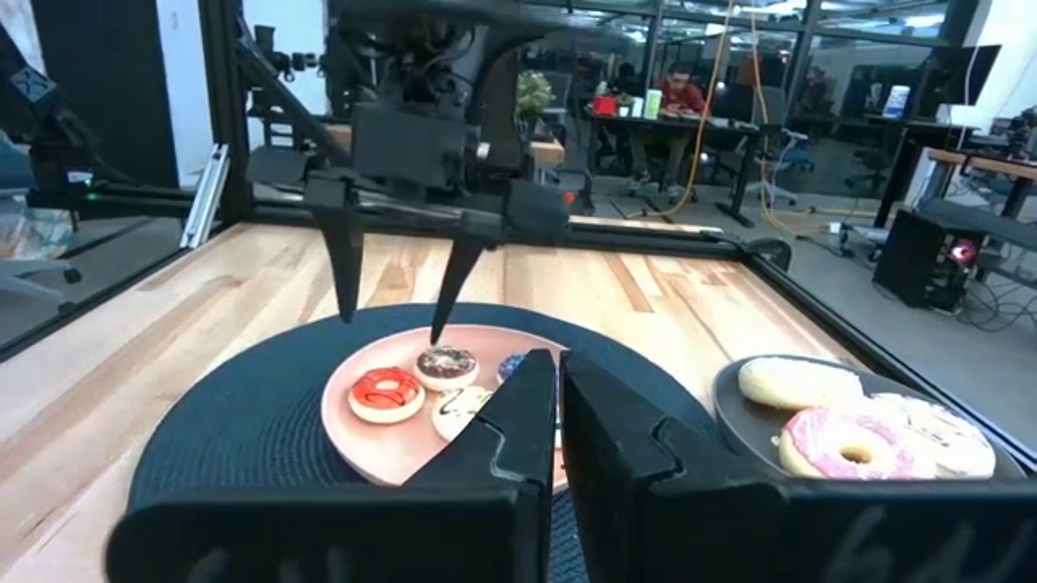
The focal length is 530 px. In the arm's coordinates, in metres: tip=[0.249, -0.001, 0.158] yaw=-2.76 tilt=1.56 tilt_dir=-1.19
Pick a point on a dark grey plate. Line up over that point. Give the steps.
Dark grey plate: pixel (731, 405)
Spot straight below the gripper: below the image
Offset right in the image ≈ 0.160 m
Offset up in the image ≈ 0.248 m
Image right, in the arm's axes = (cos(yaw), sin(yaw)) = (cos(-2.76), sin(-2.76)) = (-0.928, -0.372)
Image up, in the arm's axes = (-sin(yaw), cos(yaw)) = (0.372, -0.928)
Move = offset right × image right + offset up × image up = 0.160 × (-0.928, -0.372) + 0.248 × (0.372, -0.928) = (-0.056, -0.290) m
New position = tip + move = (0.249, -0.001) + (-0.056, -0.290) = (0.193, -0.291) m
Distance to move = √((-0.056)² + (-0.290)²) = 0.295 m
Lined up already (within 0.02 m)? 0.295 ≥ 0.02, so no
